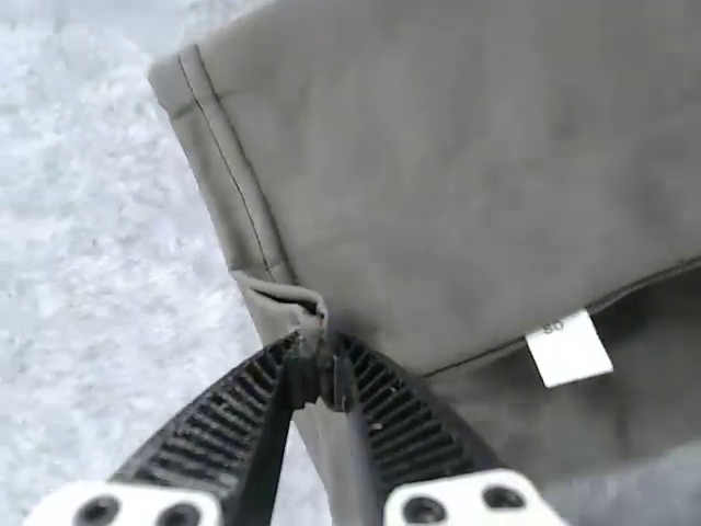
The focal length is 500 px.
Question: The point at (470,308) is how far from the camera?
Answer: about 14.4 centimetres

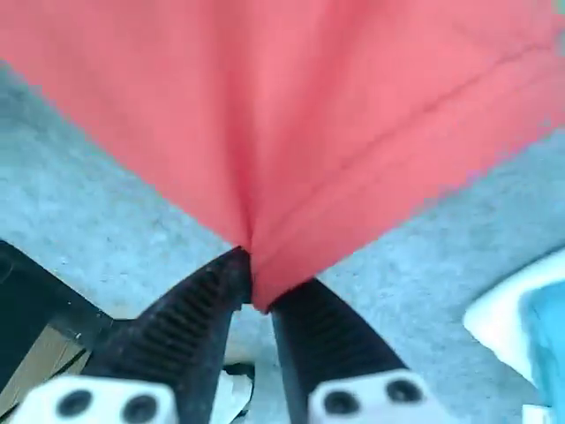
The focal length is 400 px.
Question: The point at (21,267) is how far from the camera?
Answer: about 23.5 centimetres

